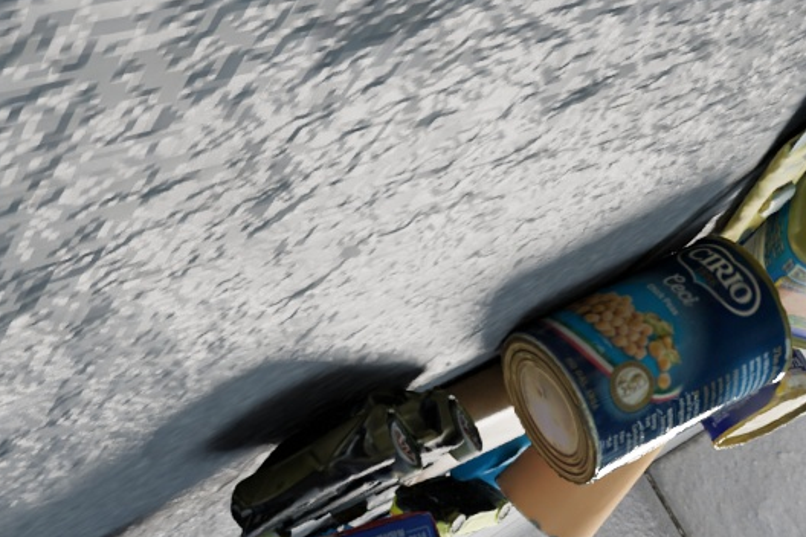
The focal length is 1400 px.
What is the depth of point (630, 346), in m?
0.589
